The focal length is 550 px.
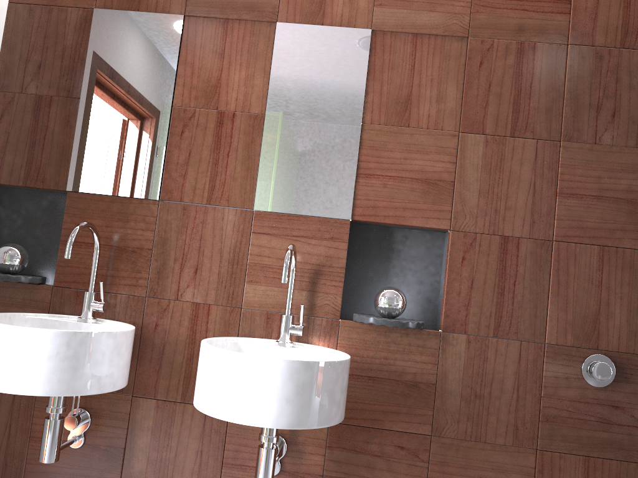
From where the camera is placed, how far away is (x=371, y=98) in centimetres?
180

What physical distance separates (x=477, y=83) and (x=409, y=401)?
3.39 feet

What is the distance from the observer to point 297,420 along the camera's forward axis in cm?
134

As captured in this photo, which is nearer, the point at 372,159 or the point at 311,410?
the point at 311,410

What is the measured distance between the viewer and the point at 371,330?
173 centimetres

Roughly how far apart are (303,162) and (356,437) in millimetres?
879

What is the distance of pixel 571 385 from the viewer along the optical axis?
1.67 meters

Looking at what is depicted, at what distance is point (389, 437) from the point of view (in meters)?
1.70

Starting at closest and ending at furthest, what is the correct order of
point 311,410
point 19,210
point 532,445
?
point 311,410, point 532,445, point 19,210

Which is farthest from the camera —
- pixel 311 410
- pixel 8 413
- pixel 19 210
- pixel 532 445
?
pixel 19 210

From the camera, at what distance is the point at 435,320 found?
1.83 m

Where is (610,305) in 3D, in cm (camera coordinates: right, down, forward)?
(89, 20, 169)

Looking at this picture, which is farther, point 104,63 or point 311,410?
point 104,63

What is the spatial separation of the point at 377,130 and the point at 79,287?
110 cm

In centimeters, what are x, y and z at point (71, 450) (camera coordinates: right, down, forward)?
(-79, 67, 176)

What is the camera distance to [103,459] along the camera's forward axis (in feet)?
5.74

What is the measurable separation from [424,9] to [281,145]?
651 millimetres

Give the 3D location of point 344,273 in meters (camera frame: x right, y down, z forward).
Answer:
(0.08, 0.11, 1.76)

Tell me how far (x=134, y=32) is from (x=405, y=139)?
38.7 inches

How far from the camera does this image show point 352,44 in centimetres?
182

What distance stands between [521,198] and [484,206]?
0.12 meters

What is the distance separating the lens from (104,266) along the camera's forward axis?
1807 mm
